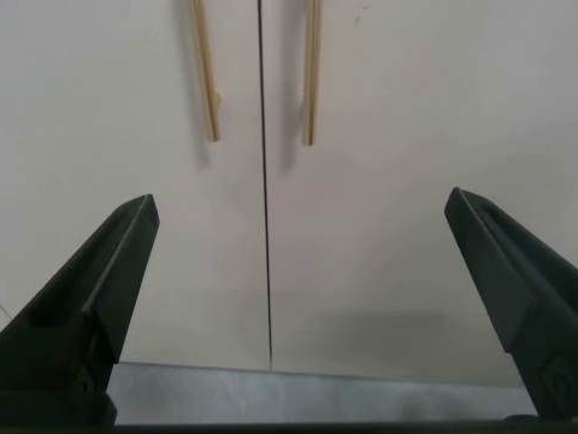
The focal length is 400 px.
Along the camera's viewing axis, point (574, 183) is 0.364 meters out.
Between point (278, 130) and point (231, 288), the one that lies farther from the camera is point (231, 288).
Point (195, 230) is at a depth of 0.419 meters.
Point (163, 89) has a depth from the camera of 0.306 meters.
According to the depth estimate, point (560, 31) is 0.273 meters from the camera.
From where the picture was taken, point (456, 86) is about 0.301 meters away.
